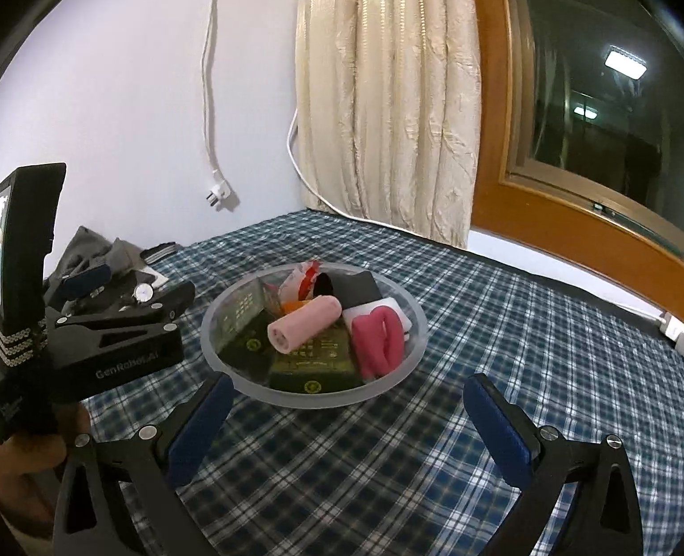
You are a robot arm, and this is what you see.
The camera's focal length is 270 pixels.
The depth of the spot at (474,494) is 12.9 cm.
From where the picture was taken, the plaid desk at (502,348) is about 26.9 cm away.
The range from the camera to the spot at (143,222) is 42.3 cm.
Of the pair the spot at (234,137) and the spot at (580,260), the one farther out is the spot at (234,137).
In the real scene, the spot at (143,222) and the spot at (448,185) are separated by 60.3 cm, point to point.
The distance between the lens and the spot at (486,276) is 43.3 cm.
